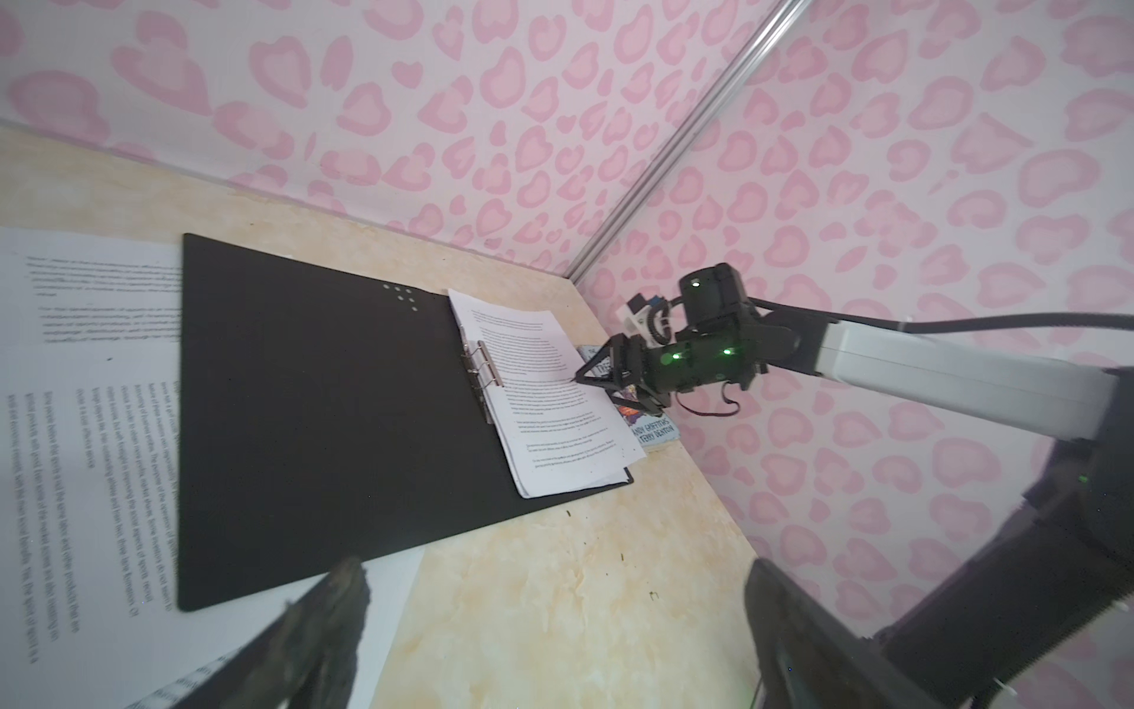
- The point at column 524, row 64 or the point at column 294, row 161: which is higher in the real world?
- the point at column 524, row 64
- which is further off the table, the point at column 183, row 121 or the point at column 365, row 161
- the point at column 365, row 161
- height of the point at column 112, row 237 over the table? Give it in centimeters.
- 0.0 cm
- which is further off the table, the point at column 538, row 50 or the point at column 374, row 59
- the point at column 538, row 50
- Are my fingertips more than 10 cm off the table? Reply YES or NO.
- YES
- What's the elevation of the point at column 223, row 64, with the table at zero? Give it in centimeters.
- 10.0 cm
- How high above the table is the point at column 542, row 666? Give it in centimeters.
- 0.0 cm
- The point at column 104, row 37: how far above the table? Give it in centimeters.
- 7.9 cm
